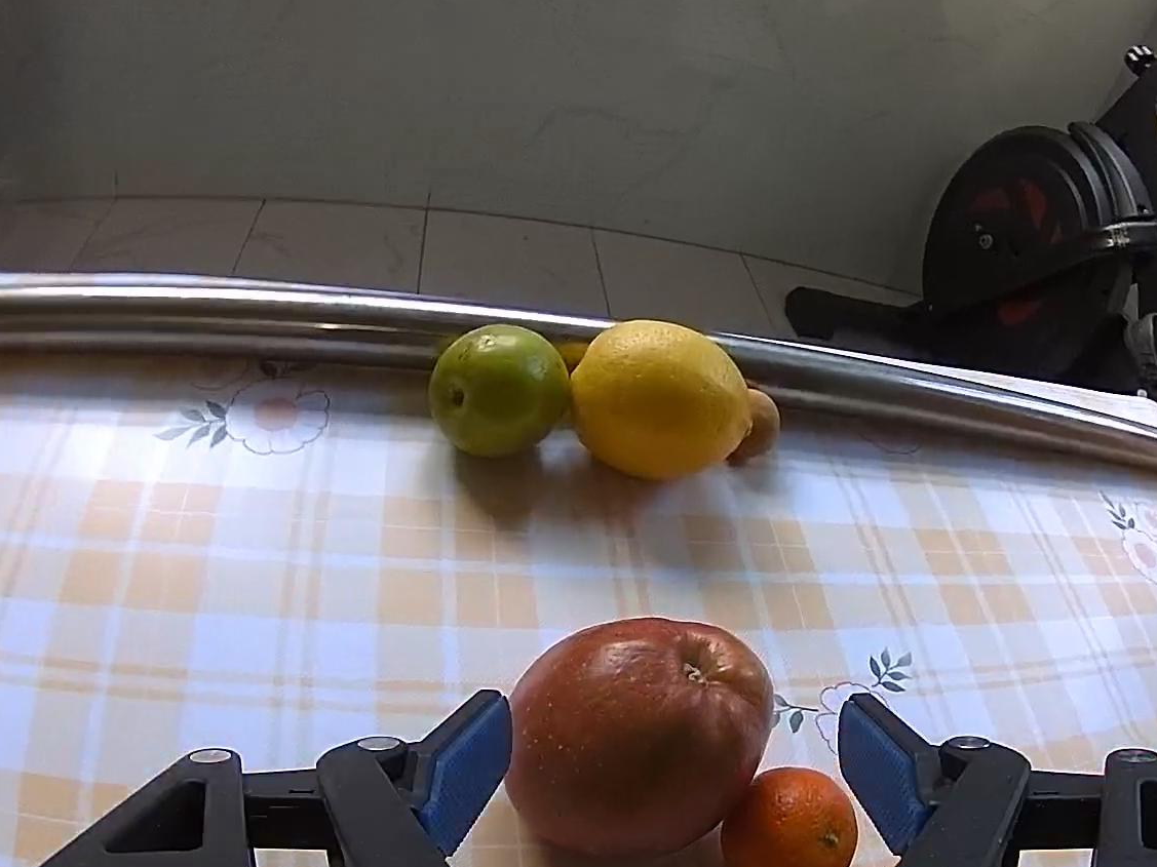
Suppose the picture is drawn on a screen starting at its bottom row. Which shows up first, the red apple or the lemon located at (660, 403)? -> the red apple
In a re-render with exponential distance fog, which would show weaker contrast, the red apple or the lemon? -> the lemon
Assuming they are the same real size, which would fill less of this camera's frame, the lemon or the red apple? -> the lemon
